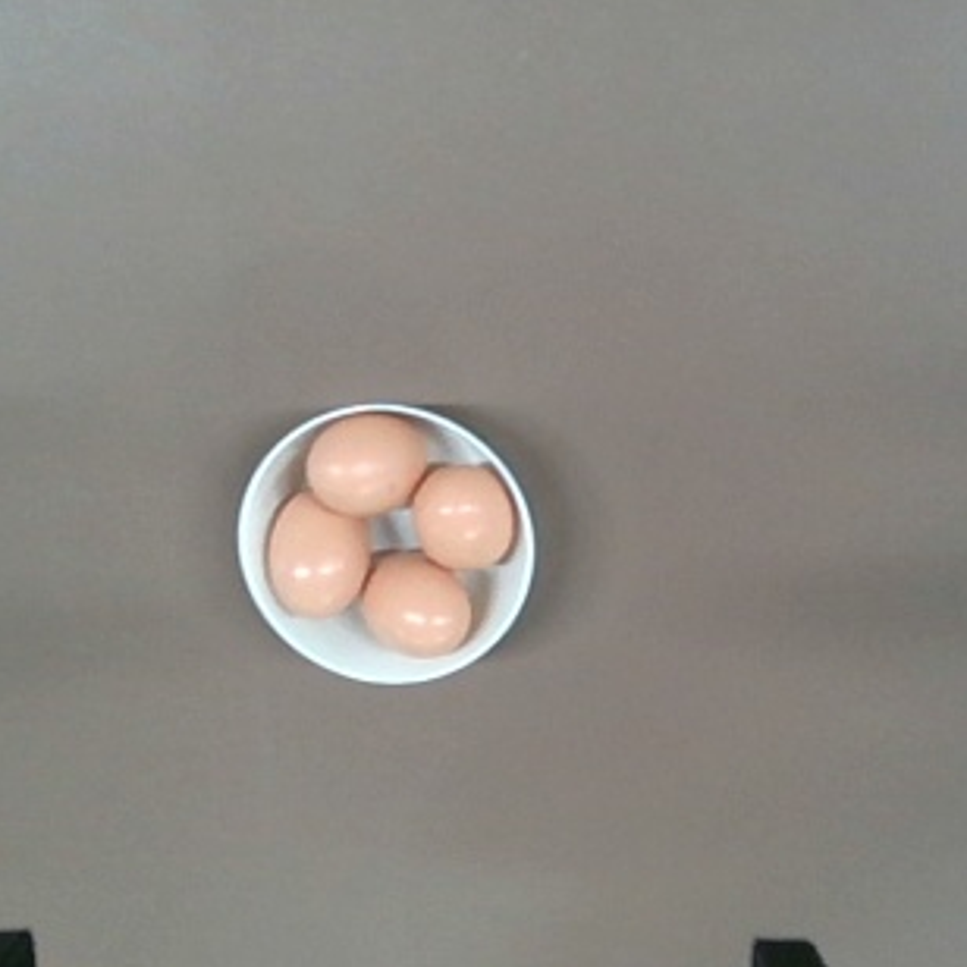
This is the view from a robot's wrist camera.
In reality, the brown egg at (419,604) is 4.5 cm wide.
